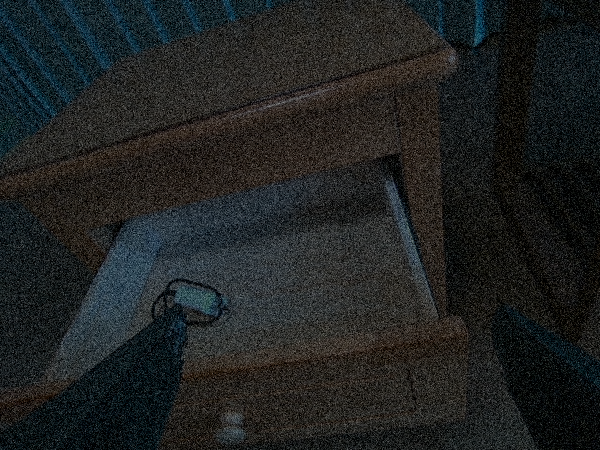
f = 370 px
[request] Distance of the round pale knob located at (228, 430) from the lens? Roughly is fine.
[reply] 0.29 m
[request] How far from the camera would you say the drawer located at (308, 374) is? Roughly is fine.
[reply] 0.26 m
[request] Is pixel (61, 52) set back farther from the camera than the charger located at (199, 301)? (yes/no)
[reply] yes
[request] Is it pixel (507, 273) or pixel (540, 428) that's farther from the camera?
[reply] pixel (507, 273)
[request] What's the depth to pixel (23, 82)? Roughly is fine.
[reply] 1.61 m
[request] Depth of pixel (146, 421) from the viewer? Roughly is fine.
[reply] 0.08 m
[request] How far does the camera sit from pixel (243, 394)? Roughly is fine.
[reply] 0.28 m
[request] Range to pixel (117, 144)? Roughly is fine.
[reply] 0.36 m
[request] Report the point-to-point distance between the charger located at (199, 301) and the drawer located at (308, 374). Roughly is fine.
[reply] 0.19 m
